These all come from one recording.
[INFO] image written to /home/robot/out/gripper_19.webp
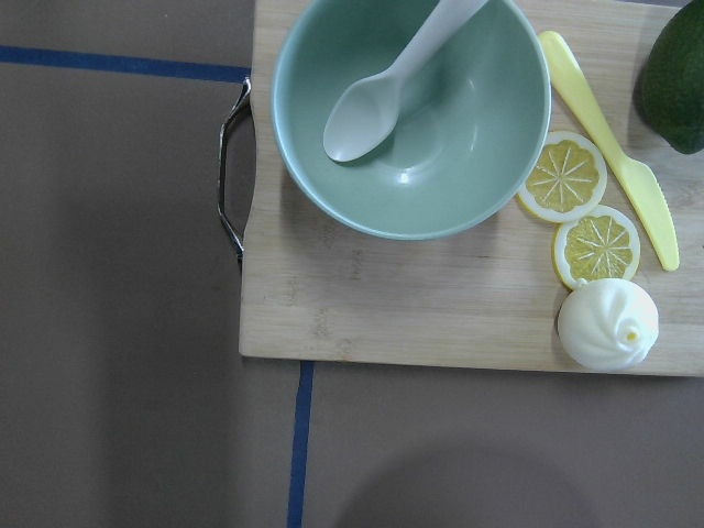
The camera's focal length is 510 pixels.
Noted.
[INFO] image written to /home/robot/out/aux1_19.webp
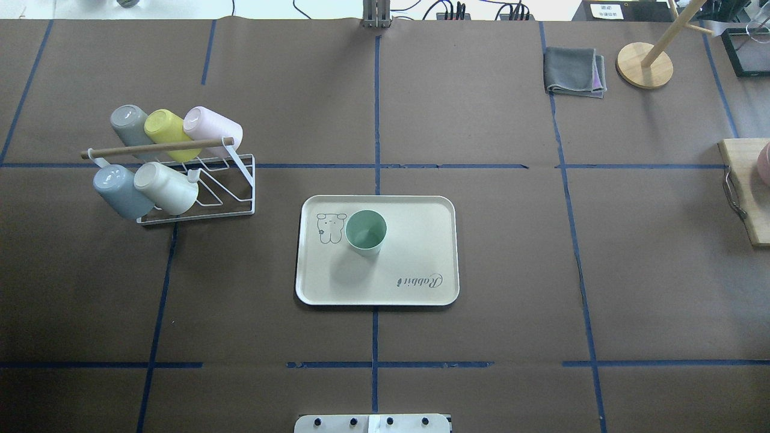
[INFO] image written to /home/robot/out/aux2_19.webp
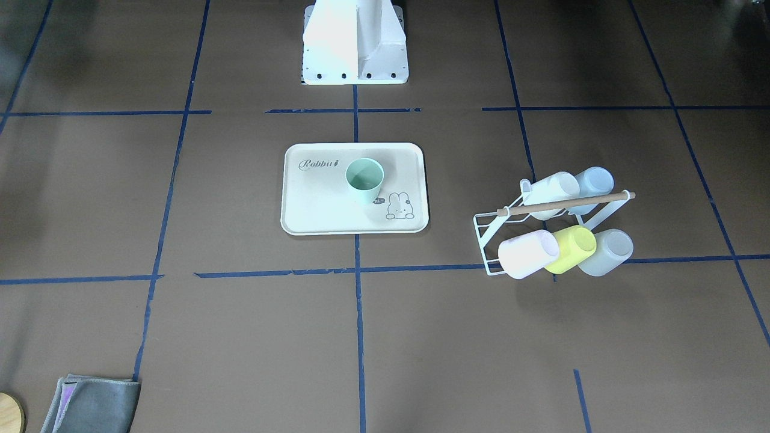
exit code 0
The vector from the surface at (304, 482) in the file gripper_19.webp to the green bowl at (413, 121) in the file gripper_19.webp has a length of 24.4 centimetres.
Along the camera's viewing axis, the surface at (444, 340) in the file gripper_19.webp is 33.3 centimetres out.
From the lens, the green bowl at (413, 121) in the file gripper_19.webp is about 30.3 centimetres away.
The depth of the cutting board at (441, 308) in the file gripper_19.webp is 33.1 centimetres.
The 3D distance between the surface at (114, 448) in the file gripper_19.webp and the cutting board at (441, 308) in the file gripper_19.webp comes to 23.2 centimetres.
